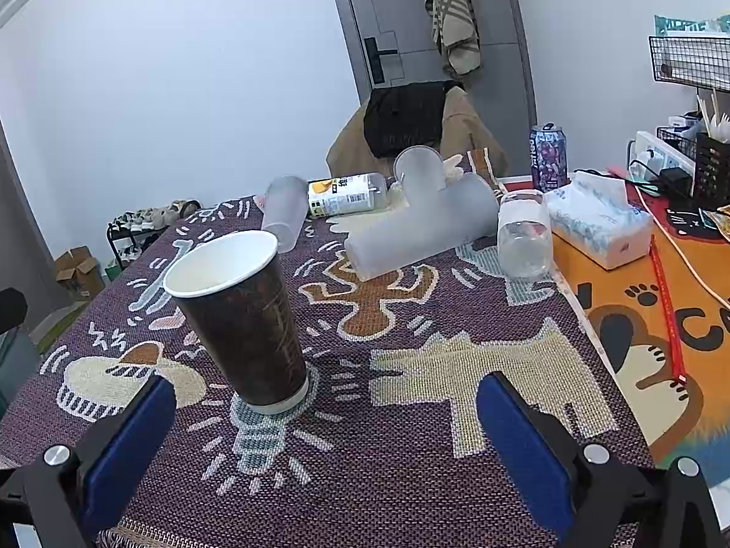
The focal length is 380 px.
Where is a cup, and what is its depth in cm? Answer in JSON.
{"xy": [229, 290], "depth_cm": 23.2}
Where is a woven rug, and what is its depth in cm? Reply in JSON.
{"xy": [367, 514], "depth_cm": 20.5}
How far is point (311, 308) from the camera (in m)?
0.421
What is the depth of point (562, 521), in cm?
5.3
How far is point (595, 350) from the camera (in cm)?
25.1
